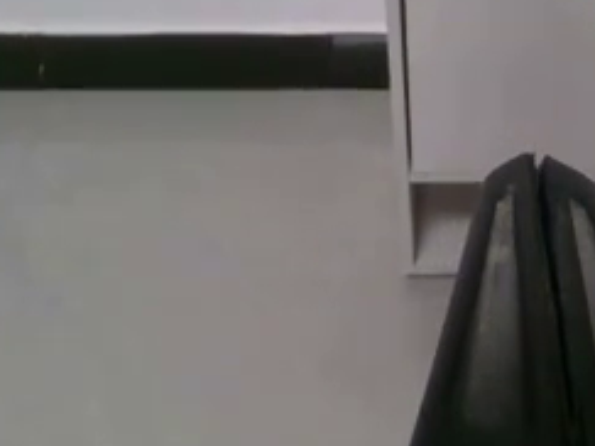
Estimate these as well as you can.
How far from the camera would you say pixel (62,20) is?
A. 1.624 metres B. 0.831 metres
B

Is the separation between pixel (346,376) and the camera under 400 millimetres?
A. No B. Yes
A

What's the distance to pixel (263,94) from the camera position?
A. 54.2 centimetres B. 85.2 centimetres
B

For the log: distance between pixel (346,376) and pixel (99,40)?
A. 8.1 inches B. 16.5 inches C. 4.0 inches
B

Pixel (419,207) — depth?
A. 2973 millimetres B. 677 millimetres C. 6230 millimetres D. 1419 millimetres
B

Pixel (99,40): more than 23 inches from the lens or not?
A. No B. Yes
B

